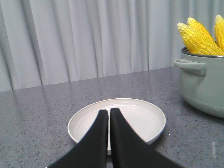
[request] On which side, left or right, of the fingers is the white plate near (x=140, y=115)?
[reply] Right
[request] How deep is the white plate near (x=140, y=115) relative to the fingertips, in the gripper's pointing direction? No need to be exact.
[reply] Around 23 centimetres
